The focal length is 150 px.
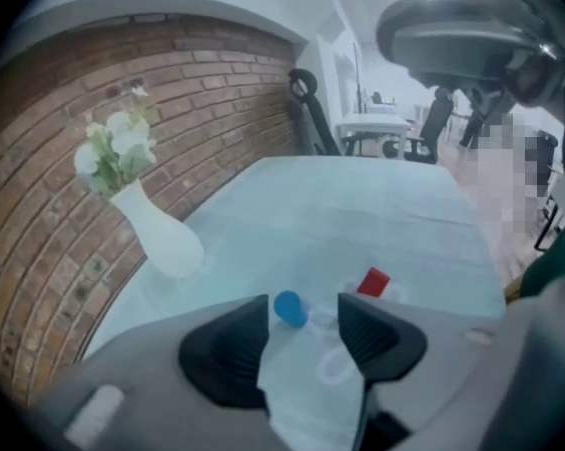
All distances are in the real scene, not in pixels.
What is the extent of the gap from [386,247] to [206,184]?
1.923 ft

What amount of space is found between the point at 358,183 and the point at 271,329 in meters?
0.393

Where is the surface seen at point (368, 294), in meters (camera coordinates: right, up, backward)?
(0.115, -0.096, -0.177)

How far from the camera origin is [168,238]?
9.75 inches

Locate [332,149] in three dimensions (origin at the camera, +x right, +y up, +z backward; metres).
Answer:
(0.286, 0.451, -0.801)

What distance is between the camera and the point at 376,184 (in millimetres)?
356

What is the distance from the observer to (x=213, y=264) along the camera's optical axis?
299 millimetres

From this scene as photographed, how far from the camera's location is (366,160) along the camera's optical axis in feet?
1.539

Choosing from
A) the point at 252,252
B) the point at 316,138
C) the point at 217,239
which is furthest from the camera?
the point at 316,138

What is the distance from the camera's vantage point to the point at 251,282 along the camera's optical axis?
0.818ft

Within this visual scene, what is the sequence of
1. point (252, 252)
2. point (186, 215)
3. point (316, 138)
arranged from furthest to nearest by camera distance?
point (316, 138) → point (186, 215) → point (252, 252)

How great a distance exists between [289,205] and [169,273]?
0.307 metres

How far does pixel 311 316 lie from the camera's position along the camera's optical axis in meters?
0.187

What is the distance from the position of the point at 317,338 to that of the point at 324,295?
60mm

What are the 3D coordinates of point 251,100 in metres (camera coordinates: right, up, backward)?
(-0.159, 0.599, -0.598)

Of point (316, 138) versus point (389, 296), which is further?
point (316, 138)

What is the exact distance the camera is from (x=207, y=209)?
1.554ft

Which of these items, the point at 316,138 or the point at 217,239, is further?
the point at 316,138

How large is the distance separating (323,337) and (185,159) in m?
0.591

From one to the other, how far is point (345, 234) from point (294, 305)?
0.175 metres

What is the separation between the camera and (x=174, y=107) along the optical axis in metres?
0.354

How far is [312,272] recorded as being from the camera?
0.235 meters

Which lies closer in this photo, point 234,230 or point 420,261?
point 420,261
